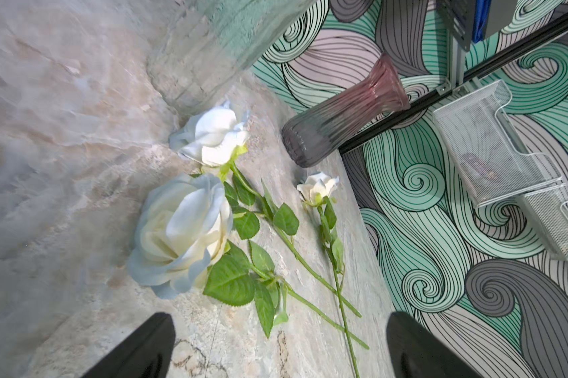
Operator: Would the gripper still be short of the white rose located at [185, 226] after advancing 10 centimetres in the direction it points?
Robot: no
Operator: Forward gap along the tool axis between gripper tips and the purple vase located at [318, 130]?
Robot: 36.5 centimetres
Operator: lateral/vertical alignment correction for the purple vase located at [318, 130]
Robot: right 7.3 centimetres, up 0.1 centimetres
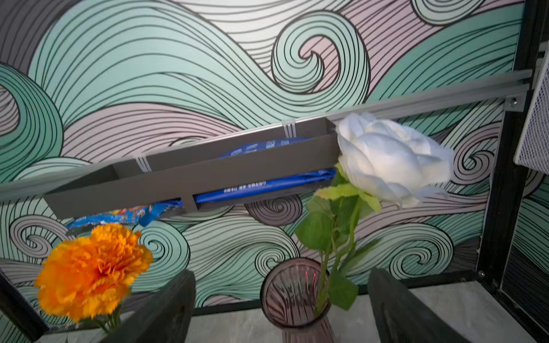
Operator: Would the gripper still be short of the purple vase located at [290, 286] after advancing 20 centimetres in the direction it points?
Robot: no
Operator: Forward gap along the tool axis between gripper tips and the white rose located at [391, 161]?
Robot: 6.2 centimetres
Operator: lateral/vertical alignment correction for the purple vase located at [290, 286]
Robot: right 1.6 centimetres, down 18.9 centimetres
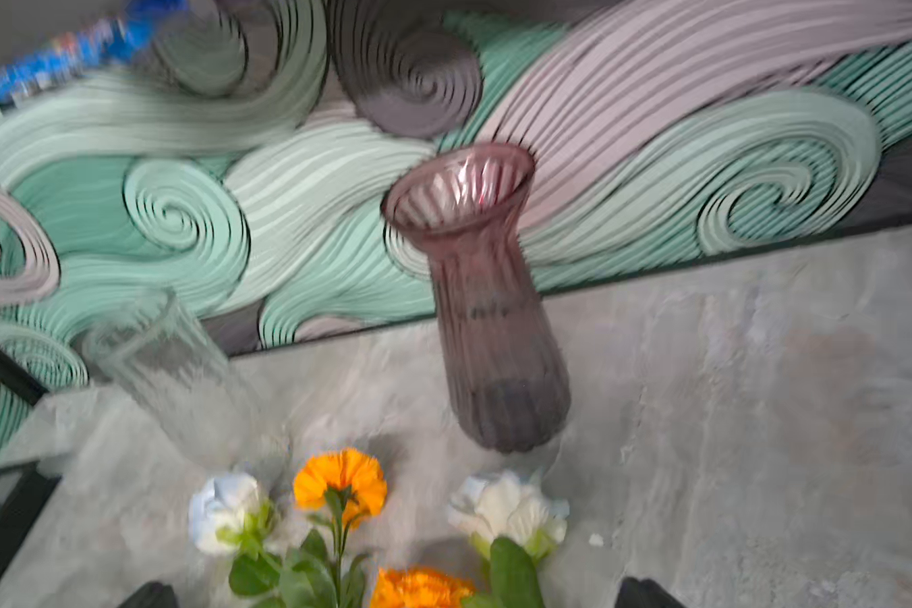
Operator: Would the gripper still be short of the purple-brown vase located at [516, 416] after advancing 12 centimetres in the direction it points?
Robot: yes
Operator: Forward gap along the tool axis between gripper tips and the white rose located at [498, 506]?
Robot: 16.5 centimetres
